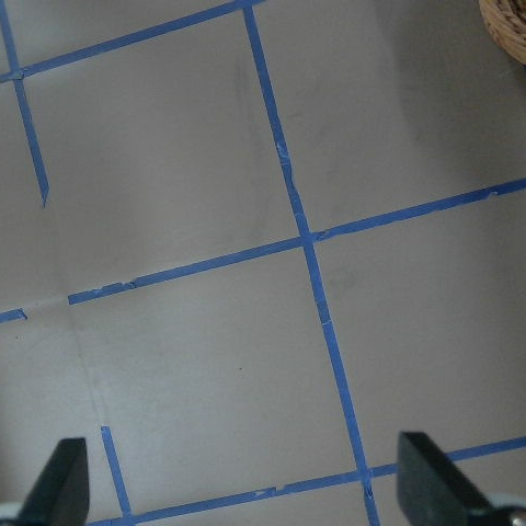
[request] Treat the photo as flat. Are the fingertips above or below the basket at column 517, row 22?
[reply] The fingertips appear below the basket at column 517, row 22 in the photo.
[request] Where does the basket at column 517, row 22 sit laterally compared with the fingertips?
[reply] Roughly 23.8 centimeters to the right.
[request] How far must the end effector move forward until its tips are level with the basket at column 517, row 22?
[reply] It's 26.7 centimeters.
